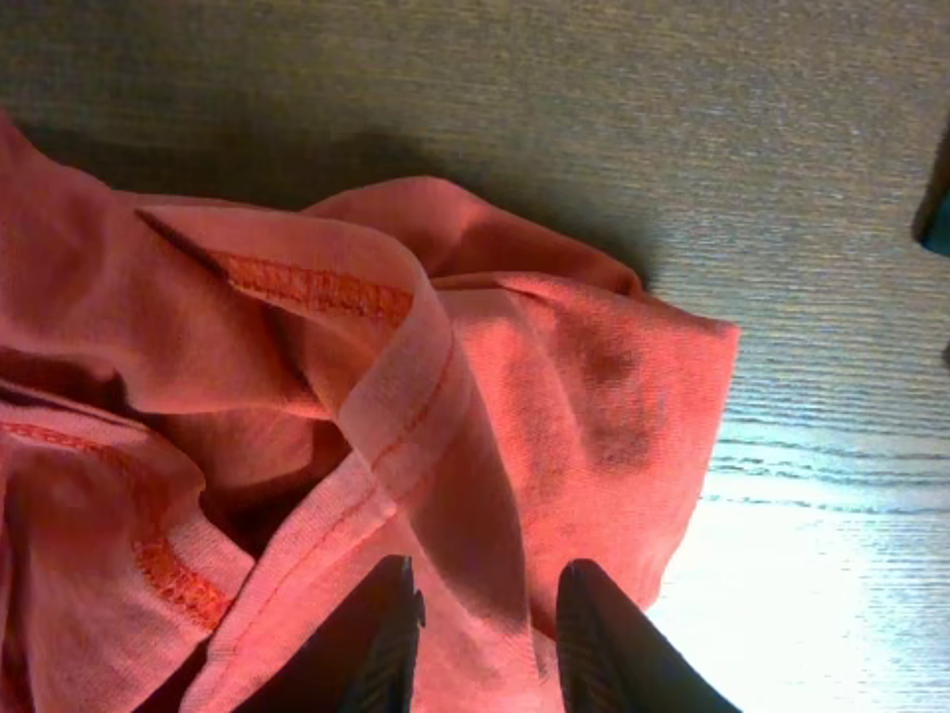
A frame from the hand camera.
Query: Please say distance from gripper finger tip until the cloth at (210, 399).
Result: Close to 5.8 cm.
